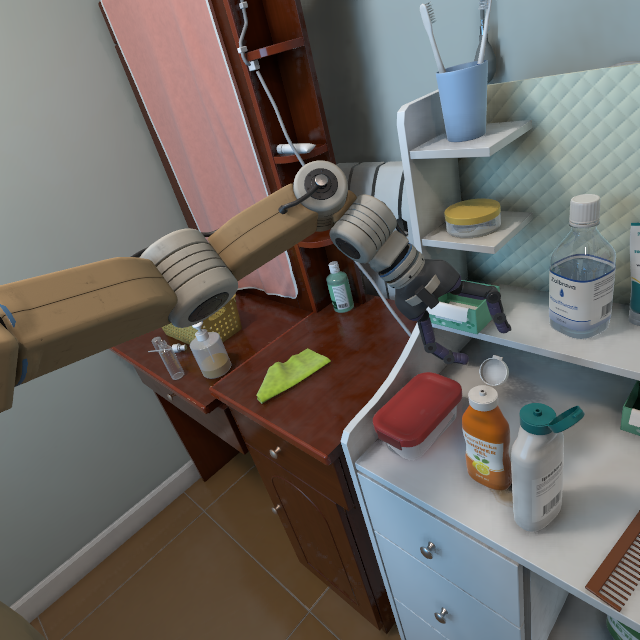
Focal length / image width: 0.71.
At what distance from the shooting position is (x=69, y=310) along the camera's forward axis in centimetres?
40.2

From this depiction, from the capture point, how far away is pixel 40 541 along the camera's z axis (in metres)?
1.548

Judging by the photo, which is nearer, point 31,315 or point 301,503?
point 31,315

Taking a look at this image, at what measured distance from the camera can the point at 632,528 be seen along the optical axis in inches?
23.92

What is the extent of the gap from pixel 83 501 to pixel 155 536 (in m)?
0.304

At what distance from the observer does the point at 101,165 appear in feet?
4.697

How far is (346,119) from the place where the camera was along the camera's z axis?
120.7 cm

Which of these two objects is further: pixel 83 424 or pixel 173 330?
pixel 83 424

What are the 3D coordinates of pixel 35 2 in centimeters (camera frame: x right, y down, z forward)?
(-76.2, -85.1, 123.3)

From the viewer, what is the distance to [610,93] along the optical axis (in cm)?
63.5

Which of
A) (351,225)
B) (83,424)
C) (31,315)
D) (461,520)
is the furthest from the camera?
(83,424)

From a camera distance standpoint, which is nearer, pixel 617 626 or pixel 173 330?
pixel 617 626

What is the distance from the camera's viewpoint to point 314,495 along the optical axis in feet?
3.395

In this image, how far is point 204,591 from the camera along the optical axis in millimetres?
1513

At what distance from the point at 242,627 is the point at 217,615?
0.325 ft

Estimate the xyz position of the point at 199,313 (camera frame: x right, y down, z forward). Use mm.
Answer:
(-140, -8, 534)

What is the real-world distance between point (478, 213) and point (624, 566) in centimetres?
53.2

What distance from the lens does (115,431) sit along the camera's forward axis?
1651 millimetres

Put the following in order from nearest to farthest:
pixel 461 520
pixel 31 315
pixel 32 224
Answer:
pixel 31 315, pixel 461 520, pixel 32 224

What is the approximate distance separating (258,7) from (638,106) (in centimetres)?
74.3

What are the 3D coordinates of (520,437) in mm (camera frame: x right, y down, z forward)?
(251, 147, 576)

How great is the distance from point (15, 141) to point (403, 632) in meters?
1.636

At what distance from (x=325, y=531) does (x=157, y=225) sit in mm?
1128
